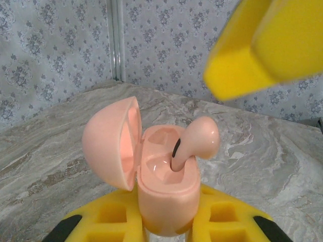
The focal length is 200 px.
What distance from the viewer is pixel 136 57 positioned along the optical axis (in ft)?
2.519

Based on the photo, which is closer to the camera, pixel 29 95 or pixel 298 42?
pixel 298 42

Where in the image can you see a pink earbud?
(199, 138)

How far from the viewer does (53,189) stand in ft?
1.074

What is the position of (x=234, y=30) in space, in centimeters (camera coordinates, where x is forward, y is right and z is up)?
(6.3, 2.3, 2.9)

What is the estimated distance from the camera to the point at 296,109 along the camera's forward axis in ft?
2.032

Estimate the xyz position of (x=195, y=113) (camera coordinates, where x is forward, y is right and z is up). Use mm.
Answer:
(574, 91, 24)

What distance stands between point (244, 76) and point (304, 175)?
1.407ft

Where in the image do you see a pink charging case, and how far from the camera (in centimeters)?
(166, 202), 5.6 centimeters

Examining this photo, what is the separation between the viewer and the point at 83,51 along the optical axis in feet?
2.108

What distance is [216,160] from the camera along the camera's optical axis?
1.342 feet

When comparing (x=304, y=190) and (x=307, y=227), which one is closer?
(x=307, y=227)

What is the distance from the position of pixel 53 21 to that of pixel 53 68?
12.4 centimetres

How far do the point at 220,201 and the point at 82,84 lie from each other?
69.0 cm

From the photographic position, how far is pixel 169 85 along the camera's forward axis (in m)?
0.767

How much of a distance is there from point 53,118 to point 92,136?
0.520 m

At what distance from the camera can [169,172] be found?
68 mm

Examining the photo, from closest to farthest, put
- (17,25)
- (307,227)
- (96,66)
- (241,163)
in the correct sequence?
(307,227)
(241,163)
(17,25)
(96,66)

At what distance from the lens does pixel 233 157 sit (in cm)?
42.2
